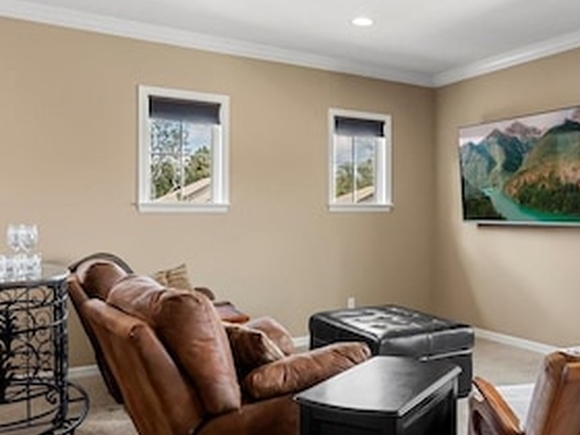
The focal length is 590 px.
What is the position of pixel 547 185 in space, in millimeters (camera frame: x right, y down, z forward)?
(2214, -279, 4709)

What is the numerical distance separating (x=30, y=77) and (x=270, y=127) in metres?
1.82

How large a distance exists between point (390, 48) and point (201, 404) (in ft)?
12.8

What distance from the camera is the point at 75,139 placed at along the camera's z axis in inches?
194

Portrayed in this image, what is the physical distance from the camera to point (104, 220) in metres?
5.01

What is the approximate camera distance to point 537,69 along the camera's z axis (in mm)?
4956

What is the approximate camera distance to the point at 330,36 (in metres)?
5.07

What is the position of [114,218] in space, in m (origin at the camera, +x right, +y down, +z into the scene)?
(-1.29, 0.01, 5.04)

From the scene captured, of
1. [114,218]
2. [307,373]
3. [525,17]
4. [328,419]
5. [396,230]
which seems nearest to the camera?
[328,419]

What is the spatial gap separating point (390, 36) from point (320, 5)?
0.90 metres

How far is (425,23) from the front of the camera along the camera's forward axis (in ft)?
15.0

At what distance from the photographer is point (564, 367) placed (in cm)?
167

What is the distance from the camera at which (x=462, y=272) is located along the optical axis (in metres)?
5.88

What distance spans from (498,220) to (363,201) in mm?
1415

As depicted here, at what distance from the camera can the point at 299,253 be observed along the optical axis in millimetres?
5684

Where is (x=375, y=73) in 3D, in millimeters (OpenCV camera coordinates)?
(906, -1475, 5975)

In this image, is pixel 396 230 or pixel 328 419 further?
pixel 396 230

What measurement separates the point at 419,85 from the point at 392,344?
3536 millimetres

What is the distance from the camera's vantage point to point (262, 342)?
8.58 ft

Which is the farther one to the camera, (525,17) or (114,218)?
(114,218)

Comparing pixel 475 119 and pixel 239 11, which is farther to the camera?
pixel 475 119

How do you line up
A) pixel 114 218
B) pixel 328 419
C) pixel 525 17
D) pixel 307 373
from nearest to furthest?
pixel 328 419
pixel 307 373
pixel 525 17
pixel 114 218

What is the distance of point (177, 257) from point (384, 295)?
2.09 meters
